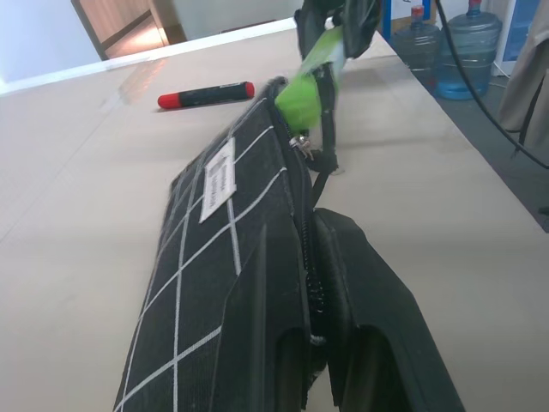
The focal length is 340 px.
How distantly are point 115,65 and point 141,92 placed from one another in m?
0.255

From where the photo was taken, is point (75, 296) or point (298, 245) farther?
point (75, 296)

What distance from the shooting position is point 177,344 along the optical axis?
0.430 ft

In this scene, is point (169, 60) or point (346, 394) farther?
point (169, 60)

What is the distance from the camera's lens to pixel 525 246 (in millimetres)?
184

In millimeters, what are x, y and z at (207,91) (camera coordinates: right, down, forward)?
(-83, -142, 416)

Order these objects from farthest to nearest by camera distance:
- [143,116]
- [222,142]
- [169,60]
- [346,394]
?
[169,60] → [143,116] → [222,142] → [346,394]

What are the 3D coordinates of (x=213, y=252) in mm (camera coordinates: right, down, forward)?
(-26, 19, 145)

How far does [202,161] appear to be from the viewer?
21.5 centimetres

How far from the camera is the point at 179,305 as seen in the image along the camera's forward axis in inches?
5.67

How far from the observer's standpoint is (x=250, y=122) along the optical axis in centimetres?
18.1

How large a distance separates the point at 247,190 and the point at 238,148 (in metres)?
0.039

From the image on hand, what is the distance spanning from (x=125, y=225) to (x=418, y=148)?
24.9cm

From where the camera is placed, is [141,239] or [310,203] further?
[141,239]

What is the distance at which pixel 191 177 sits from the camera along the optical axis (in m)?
0.222

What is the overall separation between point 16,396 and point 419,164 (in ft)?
0.986

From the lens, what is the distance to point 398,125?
308 millimetres

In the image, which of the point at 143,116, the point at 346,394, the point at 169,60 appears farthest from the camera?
the point at 169,60

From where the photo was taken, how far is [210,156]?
0.678ft

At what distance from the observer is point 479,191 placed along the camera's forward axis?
0.224 m

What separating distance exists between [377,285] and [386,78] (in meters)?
0.377

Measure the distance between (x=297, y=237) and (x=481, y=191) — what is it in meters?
0.198

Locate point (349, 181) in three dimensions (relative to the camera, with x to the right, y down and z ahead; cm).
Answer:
(5.7, -2.0, 26.1)
